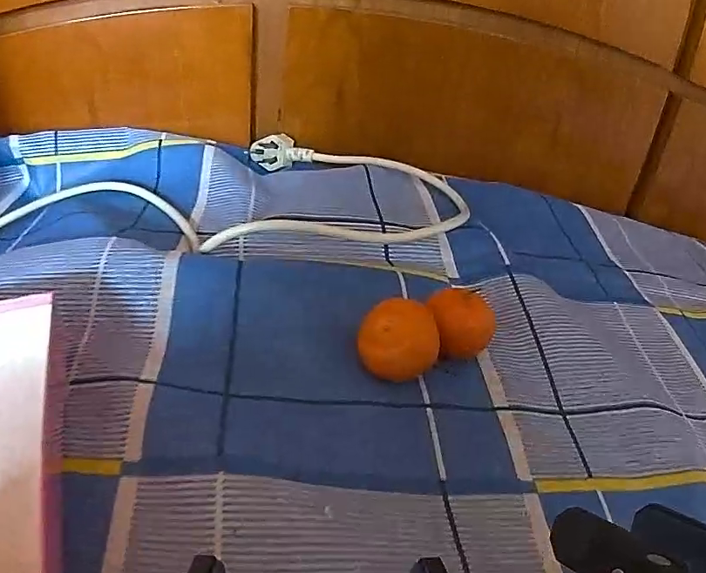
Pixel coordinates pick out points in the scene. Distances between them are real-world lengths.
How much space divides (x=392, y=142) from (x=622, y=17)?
253mm

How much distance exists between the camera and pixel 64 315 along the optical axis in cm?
25.6

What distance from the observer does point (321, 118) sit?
443mm

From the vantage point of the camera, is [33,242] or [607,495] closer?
[607,495]

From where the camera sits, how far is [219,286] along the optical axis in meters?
0.277

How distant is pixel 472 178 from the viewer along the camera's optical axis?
1.608 ft

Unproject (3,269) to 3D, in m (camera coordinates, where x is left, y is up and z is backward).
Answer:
(0.200, 0.022, -0.267)

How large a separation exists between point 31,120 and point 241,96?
0.595 ft

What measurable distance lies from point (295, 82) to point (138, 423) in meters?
0.315

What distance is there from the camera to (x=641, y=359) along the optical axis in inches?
12.19

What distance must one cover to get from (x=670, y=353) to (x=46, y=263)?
0.397 meters

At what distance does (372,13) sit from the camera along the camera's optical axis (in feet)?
1.298

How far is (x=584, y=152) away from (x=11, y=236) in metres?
0.491

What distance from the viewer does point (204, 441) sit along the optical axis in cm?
20.9

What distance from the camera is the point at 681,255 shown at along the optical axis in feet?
1.504

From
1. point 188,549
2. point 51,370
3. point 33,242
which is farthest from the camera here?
point 33,242

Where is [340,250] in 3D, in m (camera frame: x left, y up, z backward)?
(0.008, 0.023, -0.336)

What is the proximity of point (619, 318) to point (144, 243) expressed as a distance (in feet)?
1.015

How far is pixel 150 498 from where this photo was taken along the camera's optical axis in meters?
0.181

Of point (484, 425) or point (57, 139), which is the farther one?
point (57, 139)

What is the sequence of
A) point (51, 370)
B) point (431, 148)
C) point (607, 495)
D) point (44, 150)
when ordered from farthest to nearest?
point (431, 148)
point (44, 150)
point (607, 495)
point (51, 370)

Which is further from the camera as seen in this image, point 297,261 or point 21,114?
point 21,114

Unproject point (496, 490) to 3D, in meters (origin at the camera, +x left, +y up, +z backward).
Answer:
(-0.063, -0.085, -0.212)
